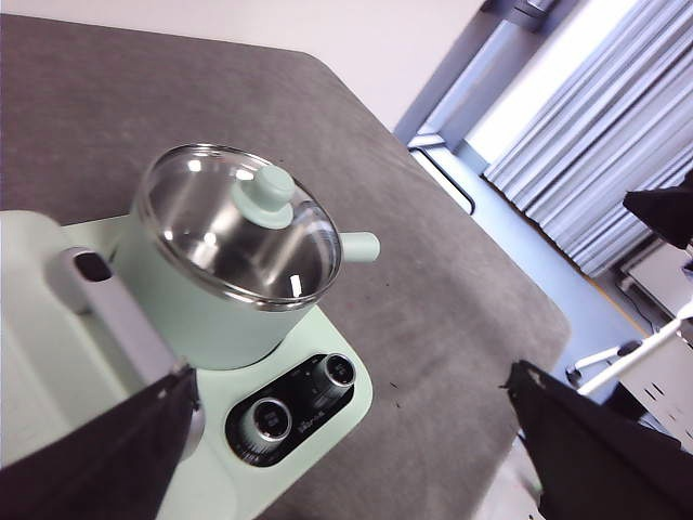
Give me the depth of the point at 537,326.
~0.826 m
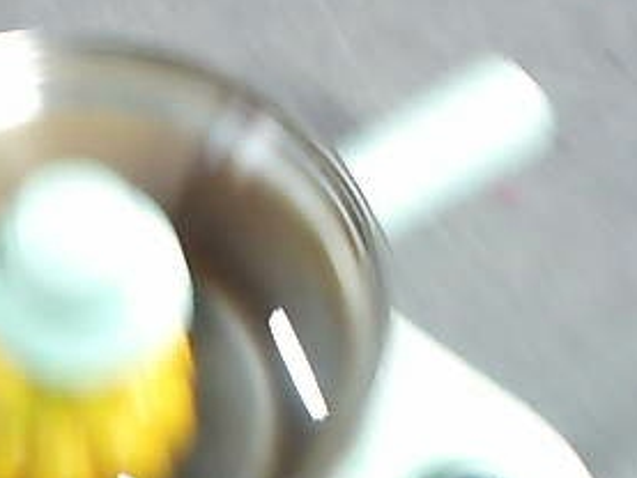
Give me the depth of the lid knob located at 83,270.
~0.213 m
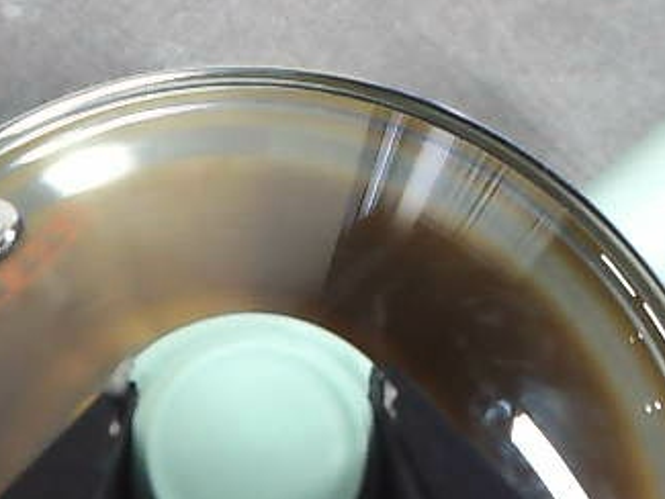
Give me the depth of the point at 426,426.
~0.105 m
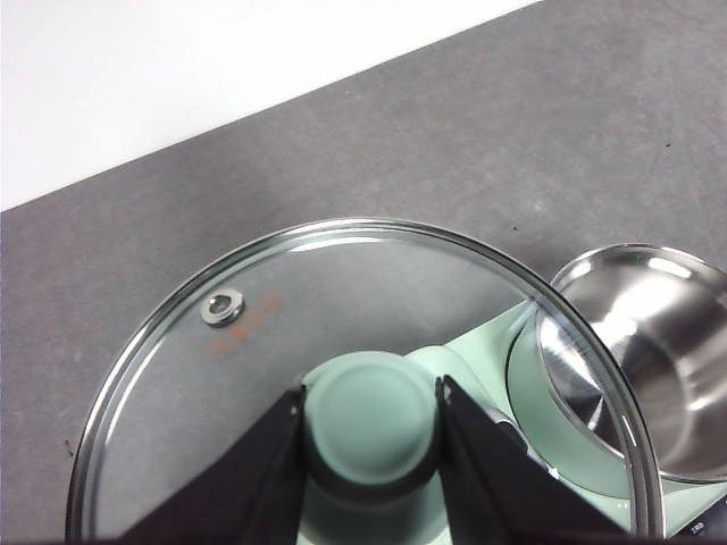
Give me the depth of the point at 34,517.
~0.398 m
